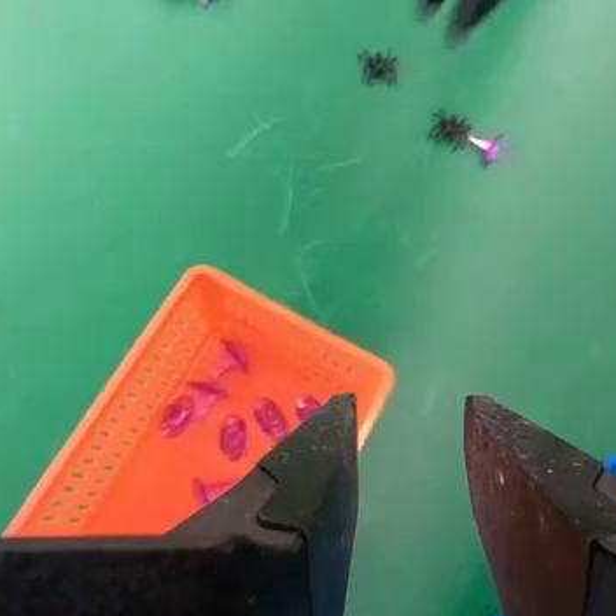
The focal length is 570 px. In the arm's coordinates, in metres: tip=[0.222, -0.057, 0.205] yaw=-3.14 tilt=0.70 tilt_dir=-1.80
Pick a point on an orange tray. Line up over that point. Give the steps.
Orange tray: at (125, 473)
Where the gripper would land: (308, 479)
Gap right in the picture: about -0.095 m
Gap up in the picture: about 0.001 m
Picture right, in the arm's axes = (cos(yaw), sin(yaw)) = (cos(-3.14), sin(-3.14)) = (-1.000, -0.002)
Picture up, in the arm's axes = (-sin(yaw), cos(yaw)) = (0.002, -1.000)
Move = gap right * picture right + gap up * picture up = -0.095 * (-1.000, -0.002) + 0.001 * (0.002, -1.000) = (0.095, -0.001) m
New position = tip + move = (0.222, -0.057) + (0.095, -0.001) = (0.317, -0.058) m
Length of the move = sqrt(0.095^2 + (-0.001)^2) = 0.095 m
Lined up already (within 0.02 m)? 0.095 >= 0.02, so no
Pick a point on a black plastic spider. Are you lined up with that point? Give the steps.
Black plastic spider: at (378, 62)
Where the gripper would land: (308, 479)
Gap right in the picture: about 0.040 m
Gap up in the picture: about 0.282 m
Picture right, in the arm's axes = (cos(yaw), sin(yaw)) = (cos(-3.14), sin(-3.14)) = (-1.000, -0.002)
Picture up, in the arm's axes = (-sin(yaw), cos(yaw)) = (0.002, -1.000)
Move = gap right * picture right + gap up * picture up = 0.040 * (-1.000, -0.002) + 0.282 * (0.002, -1.000) = (-0.039, -0.282) m
New position = tip + move = (0.222, -0.057) + (-0.039, -0.282) = (0.183, -0.339) m
Length of the move = sqrt((-0.039)^2 + (-0.282)^2) = 0.285 m
Lined up (within 0.02 m)? 0.285 >= 0.02, so no
